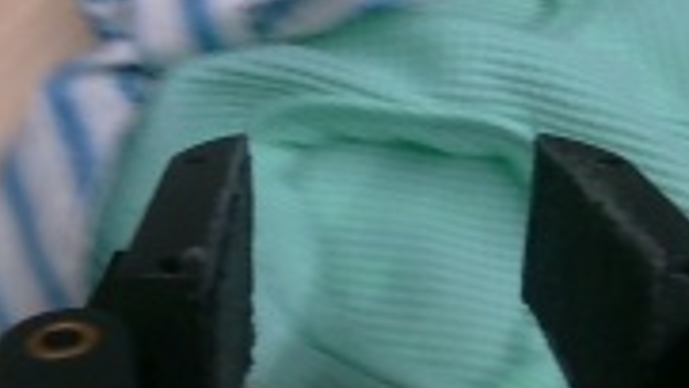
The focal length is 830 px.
(1) Going by depth from the camera, is the spot at 199,39 the nearer one relative to the spot at 687,264? Yes or no?
Solution: no
(2) Can you estimate how far the spot at 687,264 is from the spot at 192,77?
Solution: 10.3 centimeters
(3) What's the straight distance from the spot at 199,39 over to the spot at 626,70?
Solution: 8.4 centimeters
(4) Quick one: depth of the spot at 458,351?
Solution: 14.6 centimeters
(5) Now find how far the spot at 458,351 is from the spot at 454,233.
Solution: 2.1 centimeters
